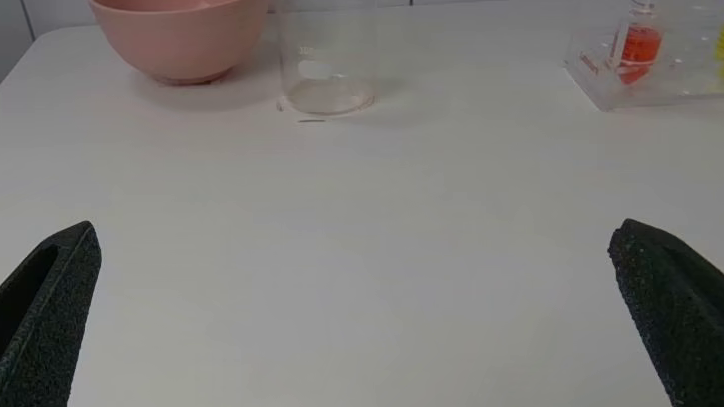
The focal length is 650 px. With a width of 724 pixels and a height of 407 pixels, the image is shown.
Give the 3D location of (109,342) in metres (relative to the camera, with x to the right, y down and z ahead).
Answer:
(-0.127, 0.070, 0.312)

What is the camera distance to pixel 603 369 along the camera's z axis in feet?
0.983

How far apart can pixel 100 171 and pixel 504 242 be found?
27.1 centimetres

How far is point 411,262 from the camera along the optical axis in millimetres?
361

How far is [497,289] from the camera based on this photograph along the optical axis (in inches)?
13.50

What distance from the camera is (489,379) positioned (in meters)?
0.295

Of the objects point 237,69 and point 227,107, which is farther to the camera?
point 237,69

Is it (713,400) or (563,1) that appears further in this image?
(563,1)

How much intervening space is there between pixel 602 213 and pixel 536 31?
26.2cm

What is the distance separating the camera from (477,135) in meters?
0.467

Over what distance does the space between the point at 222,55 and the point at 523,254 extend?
294 millimetres

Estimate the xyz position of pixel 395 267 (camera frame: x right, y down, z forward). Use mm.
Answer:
(18, 35, 356)

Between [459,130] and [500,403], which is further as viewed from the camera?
[459,130]

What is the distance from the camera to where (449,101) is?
0.504 m

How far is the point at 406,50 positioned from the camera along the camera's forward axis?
0.575m

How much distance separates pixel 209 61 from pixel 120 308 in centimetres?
25.2

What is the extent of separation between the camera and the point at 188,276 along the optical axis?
352 mm

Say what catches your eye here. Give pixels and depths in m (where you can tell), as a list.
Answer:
- red tube [641,19]: 0.478 m
- beaker [325,30]
